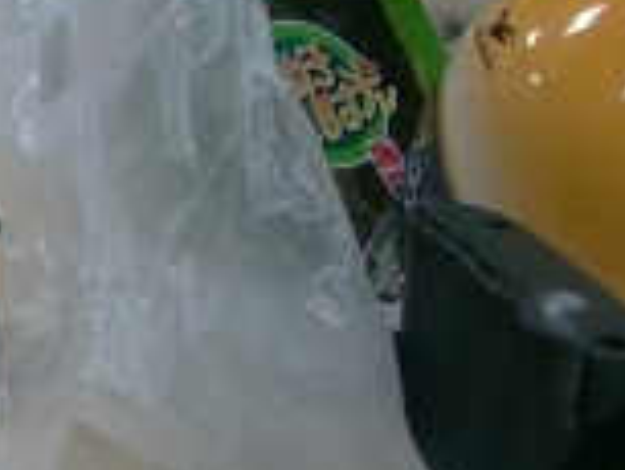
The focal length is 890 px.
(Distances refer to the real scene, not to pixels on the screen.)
Operator: Can you estimate how far the spot at (561, 333) is from the spot at (618, 402)? Tell me briefly.
Robot: 0.7 centimetres
Operator: What's the front-to-back distance from the spot at (561, 333) to the spot at (394, 378), relative to the camera? Tell me briefly.
Robot: Depth difference is 3.1 centimetres.
Operator: What's the camera's distance to the spot at (602, 149)? Tell me briefly.
Robot: About 11.9 centimetres.
Operator: Give an estimate of the distance between the spot at (553, 190) and the spot at (479, 373). Tell me briefly.
Robot: 4.1 centimetres
Operator: Depth of the spot at (610, 390) from the viewer? Tell me briefly.
Robot: It's about 7.6 centimetres away.
Operator: Not the pixel distance, the real one: how far is the spot at (602, 149) from the spot at (394, 378)? Tell me briefly.
Robot: About 3.9 centimetres.
Operator: I'm trying to figure out if the spot at (553, 190) or the spot at (618, 402) is closer to the camera. Which? Tell me briefly.
Robot: It looks like the spot at (618, 402) is nearer.
